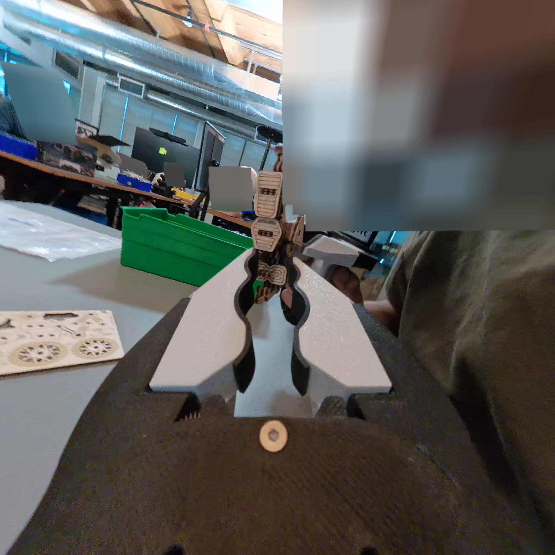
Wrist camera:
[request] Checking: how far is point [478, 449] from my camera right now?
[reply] 17.0 cm.
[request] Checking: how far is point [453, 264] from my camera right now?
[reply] 22.8 cm.
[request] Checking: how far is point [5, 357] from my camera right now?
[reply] 17.7 cm.
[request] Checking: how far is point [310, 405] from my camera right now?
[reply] 24.7 cm.
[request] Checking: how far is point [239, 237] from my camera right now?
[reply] 60.4 cm.
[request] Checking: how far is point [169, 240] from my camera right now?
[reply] 41.1 cm.
